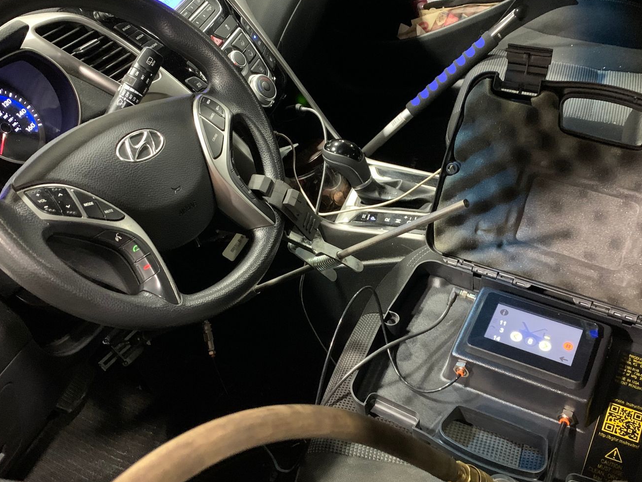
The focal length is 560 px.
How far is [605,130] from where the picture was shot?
37.5 inches

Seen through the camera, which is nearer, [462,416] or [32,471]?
[462,416]

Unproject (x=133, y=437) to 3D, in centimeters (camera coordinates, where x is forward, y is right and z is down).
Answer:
(118, -40, 42)

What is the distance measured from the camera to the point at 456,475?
0.58m

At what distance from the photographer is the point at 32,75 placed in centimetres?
88

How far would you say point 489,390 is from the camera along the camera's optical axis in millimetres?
850

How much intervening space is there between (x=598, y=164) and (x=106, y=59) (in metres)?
0.83

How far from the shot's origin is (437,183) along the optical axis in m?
1.07

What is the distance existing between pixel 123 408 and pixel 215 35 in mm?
811

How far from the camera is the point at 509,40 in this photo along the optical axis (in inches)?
51.2

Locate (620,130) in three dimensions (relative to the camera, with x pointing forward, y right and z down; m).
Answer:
(0.95, 0.51, -0.19)

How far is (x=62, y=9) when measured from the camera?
84 centimetres

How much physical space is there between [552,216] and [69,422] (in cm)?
106

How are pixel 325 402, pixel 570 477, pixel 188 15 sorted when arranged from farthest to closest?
pixel 188 15 → pixel 325 402 → pixel 570 477

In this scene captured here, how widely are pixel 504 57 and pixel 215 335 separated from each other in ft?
2.80

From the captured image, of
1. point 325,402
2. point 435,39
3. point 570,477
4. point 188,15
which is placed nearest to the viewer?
point 570,477

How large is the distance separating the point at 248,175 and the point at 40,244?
16.9 inches

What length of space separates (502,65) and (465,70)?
0.43ft

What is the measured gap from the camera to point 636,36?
4.22ft

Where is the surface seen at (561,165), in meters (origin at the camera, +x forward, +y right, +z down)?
(0.94, 0.41, -0.13)

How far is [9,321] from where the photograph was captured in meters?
0.78

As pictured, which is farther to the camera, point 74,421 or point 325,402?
point 74,421

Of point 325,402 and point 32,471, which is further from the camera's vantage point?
point 32,471
